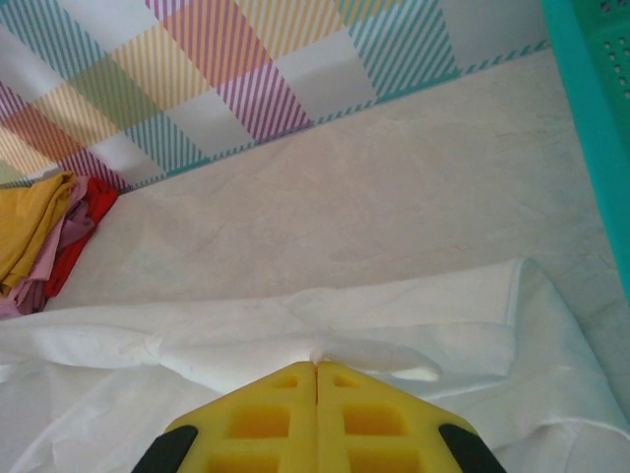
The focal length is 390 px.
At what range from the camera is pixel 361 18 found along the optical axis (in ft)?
1.212

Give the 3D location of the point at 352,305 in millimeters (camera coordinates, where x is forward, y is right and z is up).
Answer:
(289, 32, -51)

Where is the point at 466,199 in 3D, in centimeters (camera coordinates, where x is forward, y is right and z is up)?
(29.6, 12.0, 2.9)

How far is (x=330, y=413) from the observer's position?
0.067 metres

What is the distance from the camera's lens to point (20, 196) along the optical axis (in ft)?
2.116

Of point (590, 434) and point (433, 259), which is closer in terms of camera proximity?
point (590, 434)

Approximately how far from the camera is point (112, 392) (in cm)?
37.5

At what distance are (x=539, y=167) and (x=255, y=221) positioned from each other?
262 millimetres

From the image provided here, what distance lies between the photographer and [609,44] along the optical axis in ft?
0.998

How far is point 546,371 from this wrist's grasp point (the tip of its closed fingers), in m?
0.167

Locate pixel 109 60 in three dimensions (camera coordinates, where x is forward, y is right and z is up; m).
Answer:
(0.449, -0.235, 0.207)

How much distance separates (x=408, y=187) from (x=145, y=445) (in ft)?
1.005

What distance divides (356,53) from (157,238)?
0.323 m

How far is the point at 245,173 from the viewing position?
1.539ft

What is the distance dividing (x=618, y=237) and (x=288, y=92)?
382 millimetres

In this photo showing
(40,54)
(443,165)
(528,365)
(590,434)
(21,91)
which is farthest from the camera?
(21,91)

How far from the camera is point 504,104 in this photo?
32.8cm

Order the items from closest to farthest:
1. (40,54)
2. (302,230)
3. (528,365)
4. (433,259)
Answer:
1. (528,365)
2. (433,259)
3. (302,230)
4. (40,54)

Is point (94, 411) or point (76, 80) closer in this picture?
point (94, 411)

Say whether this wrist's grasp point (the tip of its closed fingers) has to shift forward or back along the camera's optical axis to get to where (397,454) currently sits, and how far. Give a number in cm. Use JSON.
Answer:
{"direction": "back", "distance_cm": 3.6}

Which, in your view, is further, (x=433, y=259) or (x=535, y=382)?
(x=433, y=259)

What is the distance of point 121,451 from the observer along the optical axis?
32.8 centimetres

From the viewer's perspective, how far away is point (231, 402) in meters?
0.071

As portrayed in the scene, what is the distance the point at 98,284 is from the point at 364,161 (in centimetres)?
37.5

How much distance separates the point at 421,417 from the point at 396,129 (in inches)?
13.73

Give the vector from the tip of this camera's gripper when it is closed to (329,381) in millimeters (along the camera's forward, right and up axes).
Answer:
(-14, 2, 6)

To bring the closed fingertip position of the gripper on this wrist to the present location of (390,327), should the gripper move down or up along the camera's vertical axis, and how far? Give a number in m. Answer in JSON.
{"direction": "down", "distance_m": 0.025}
